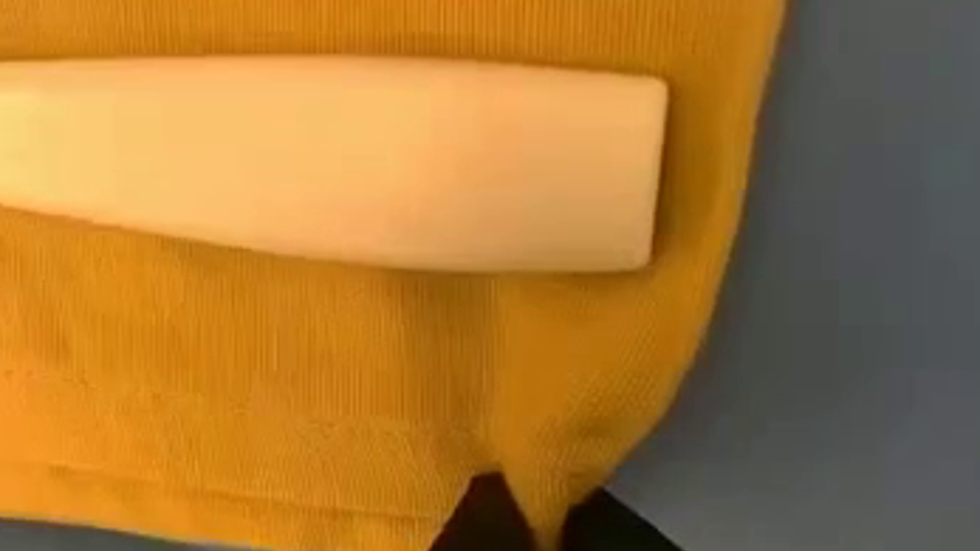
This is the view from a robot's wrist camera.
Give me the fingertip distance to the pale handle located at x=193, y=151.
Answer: 5.5 cm
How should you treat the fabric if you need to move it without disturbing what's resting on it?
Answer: Drag it slowly and keep it flat so that nothing on top slides or rolls off.
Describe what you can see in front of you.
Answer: A smooth, pale object with a blunt end lies on an orange-yellow cloth, running out of view on the left. The cloth rests on a plain grey surface, and its lower edge is bunched up between two dark gripper tips at the bottom of the view.
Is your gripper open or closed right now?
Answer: It looks mostly closed, with its tips pinching a fold of the cloth.
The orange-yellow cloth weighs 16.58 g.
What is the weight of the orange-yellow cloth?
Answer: 16.58 g
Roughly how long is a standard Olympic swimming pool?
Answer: 50 metres
